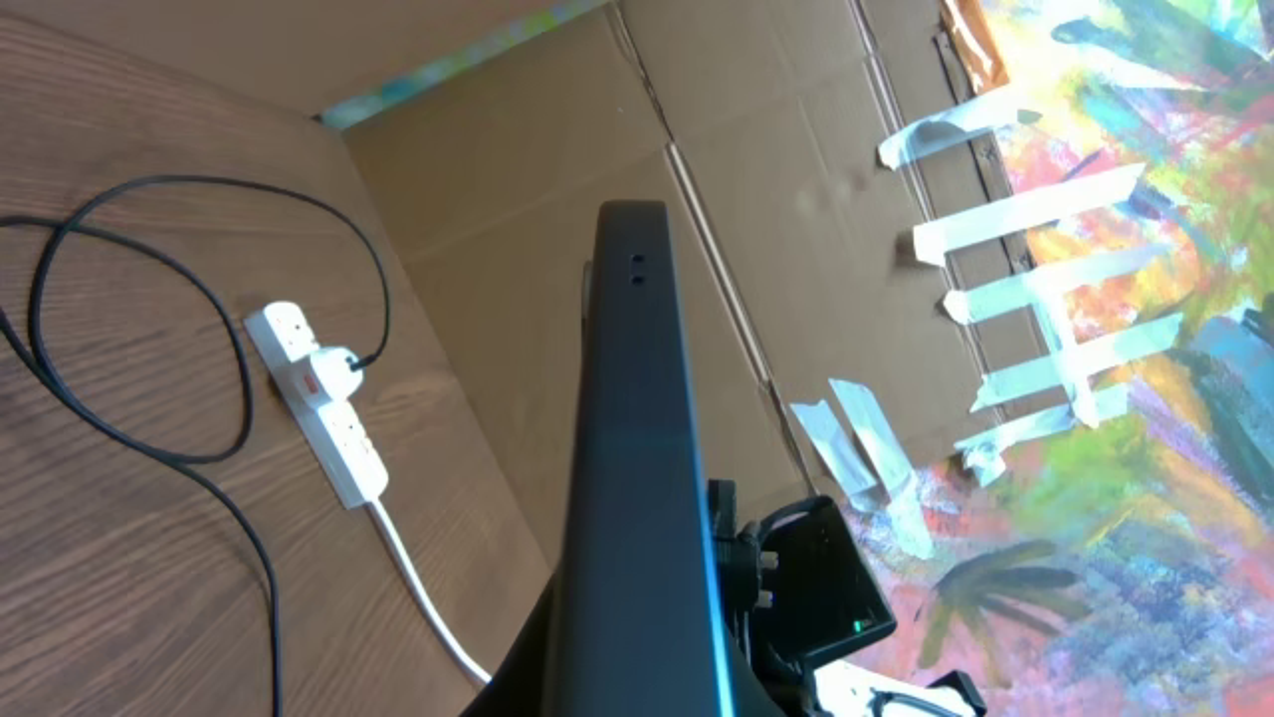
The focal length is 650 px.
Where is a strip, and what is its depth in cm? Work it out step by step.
Position in the image: (1032, 208)
Opposite edges: (914, 250), (1138, 180)
Size in pixels = √((1138 − 914)² + (250 − 180)²) = 235 px
Physical size ≈ 33.2 cm
Depth = focal length × physical size / size in pixels = 650 × 33.2 / 235 = 91.8 cm
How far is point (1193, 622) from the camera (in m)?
1.038
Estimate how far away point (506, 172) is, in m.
0.963
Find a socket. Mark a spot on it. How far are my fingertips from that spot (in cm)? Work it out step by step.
Where the fingertips would meet: pixel (632, 588), depth ≈ 9.5 cm
Socket: pixel (281, 331), depth ≈ 59.3 cm
Ahead = object depth − fingertip depth = 59.3 − 9.5 = 49.8 cm
Right of the fingertips ≈ -32.8 cm
Down from the fingertips ≈ -5.9 cm
Total distance = √(ahead² + right² + down²) = √(49.8² + (-32.8)² + (-5.9)²) = 59.9 cm
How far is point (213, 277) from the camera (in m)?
0.574
